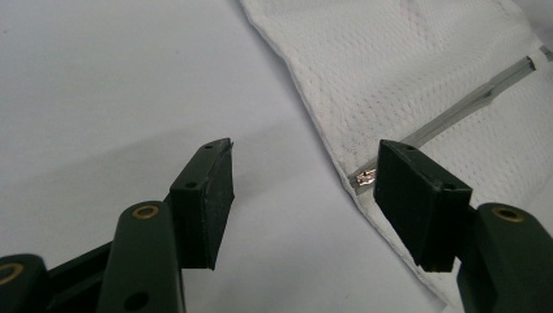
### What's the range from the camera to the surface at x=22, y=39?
128 millimeters

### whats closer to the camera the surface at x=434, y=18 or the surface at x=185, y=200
the surface at x=185, y=200

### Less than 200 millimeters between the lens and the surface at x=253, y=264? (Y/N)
Y

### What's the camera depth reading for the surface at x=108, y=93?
132 millimeters

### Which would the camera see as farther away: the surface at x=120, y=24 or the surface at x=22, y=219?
the surface at x=120, y=24

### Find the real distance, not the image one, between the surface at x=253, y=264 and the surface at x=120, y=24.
138 millimeters

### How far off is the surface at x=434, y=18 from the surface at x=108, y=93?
253 millimeters

